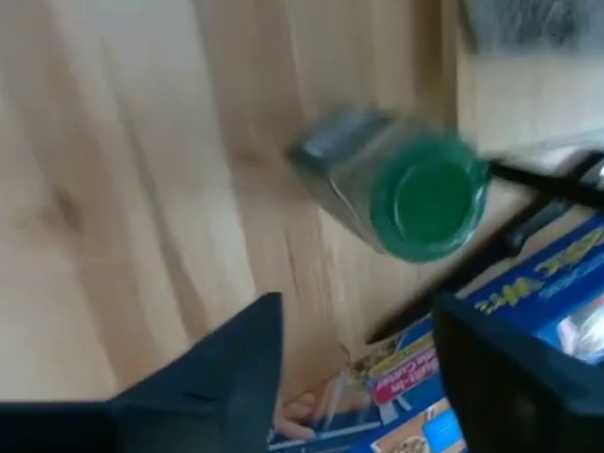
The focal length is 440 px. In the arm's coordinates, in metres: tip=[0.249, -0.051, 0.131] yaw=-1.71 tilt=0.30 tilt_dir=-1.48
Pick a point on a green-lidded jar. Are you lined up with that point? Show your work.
Green-lidded jar: pixel (393, 173)
Spot straight below the gripper: (263, 197)
Offset right in the picture ≈ 0.025 m
Offset up in the picture ≈ 0.028 m
Picture right, in the arm's axes = (cos(yaw), sin(yaw)) = (cos(-1.71), sin(-1.71)) = (-0.139, -0.990)
Picture up, in the arm's axes = (-sin(yaw), cos(yaw)) = (0.990, -0.139)
Move = offset right × picture right + offset up × picture up = 0.025 × (-0.139, -0.990) + 0.028 × (0.990, -0.139) = (0.024, -0.029) m
Target = tip + move = (0.249, -0.051) + (0.024, -0.029) = (0.273, -0.080) m
Length of the move = √(0.024² + (-0.029)²) = 0.038 m
Lined up (within 0.02 m)? 0.038 ≥ 0.02, so no
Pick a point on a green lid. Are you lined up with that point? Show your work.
Green lid: pixel (429, 185)
Spot straight below the gripper: (263, 197)
Offset right in the picture ≈ 0.036 m
Offset up in the picture ≈ 0.023 m
Picture right, in the arm's axes = (cos(yaw), sin(yaw)) = (cos(-1.71), sin(-1.71)) = (-0.139, -0.990)
Picture up, in the arm's axes = (-sin(yaw), cos(yaw)) = (0.990, -0.139)
Move = offset right × picture right + offset up × picture up = 0.036 × (-0.139, -0.990) + 0.023 × (0.990, -0.139) = (0.018, -0.039) m
Target = tip + move = (0.249, -0.051) + (0.018, -0.039) = (0.267, -0.090) m
Length of the move = √(0.018² + (-0.039)²) = 0.043 m
Lined up (within 0.02 m)? 0.043 ≥ 0.02, so no
